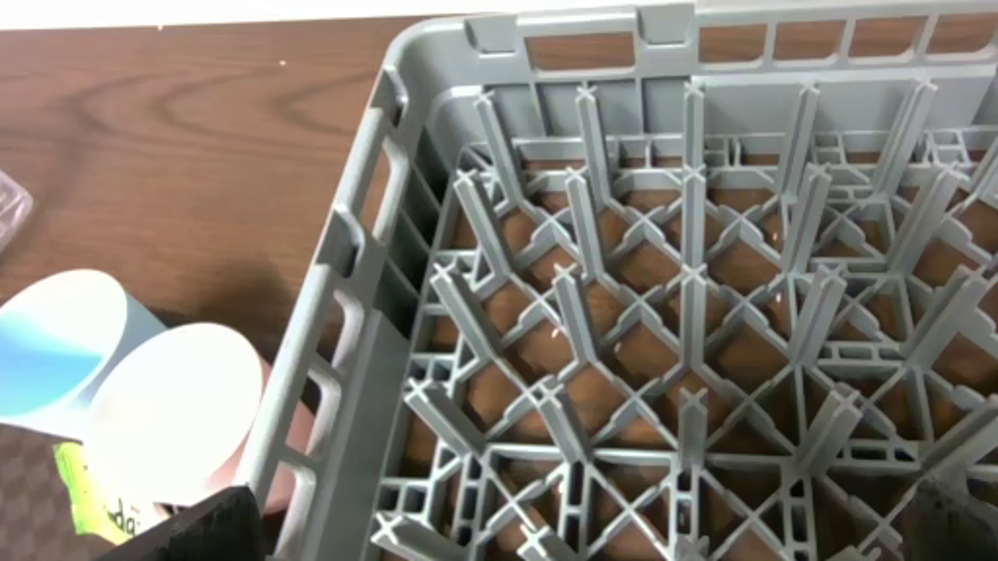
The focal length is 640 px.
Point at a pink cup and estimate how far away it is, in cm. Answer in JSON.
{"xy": [172, 413], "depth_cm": 26.1}
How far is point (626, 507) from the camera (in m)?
0.283
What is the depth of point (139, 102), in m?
0.513
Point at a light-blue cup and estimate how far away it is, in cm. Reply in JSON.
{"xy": [59, 336], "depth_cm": 31.4}
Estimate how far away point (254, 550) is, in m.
0.092
